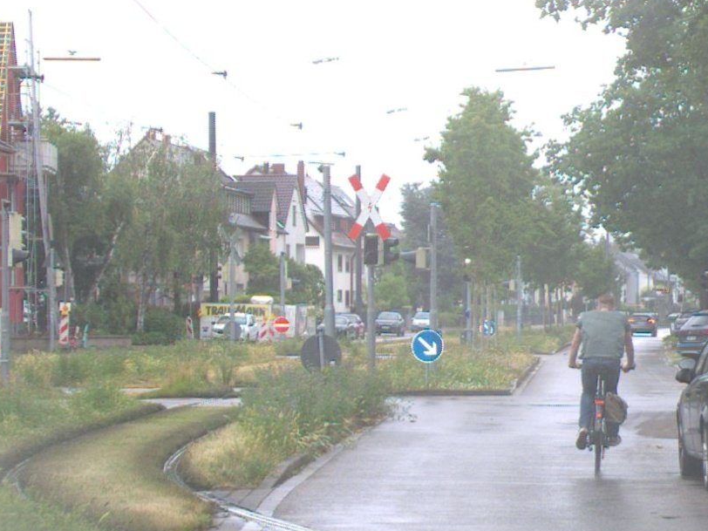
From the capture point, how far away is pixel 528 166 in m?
68.6

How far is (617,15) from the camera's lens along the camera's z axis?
151ft

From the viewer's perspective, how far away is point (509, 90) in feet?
227

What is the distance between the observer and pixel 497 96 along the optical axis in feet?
227

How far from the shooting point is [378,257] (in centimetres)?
5618

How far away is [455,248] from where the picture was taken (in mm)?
60282

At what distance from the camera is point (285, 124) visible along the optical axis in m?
55.9

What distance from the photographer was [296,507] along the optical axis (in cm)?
2279

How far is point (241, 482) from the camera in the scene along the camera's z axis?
84.7ft

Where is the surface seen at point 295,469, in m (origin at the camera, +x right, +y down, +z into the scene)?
(-0.52, 1.78, 26.28)

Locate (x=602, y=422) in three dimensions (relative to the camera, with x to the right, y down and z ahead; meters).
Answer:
(2.33, 1.46, 28.02)

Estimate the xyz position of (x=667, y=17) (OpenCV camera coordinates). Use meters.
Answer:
(4.65, -3.66, 44.24)

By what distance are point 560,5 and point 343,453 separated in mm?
18626
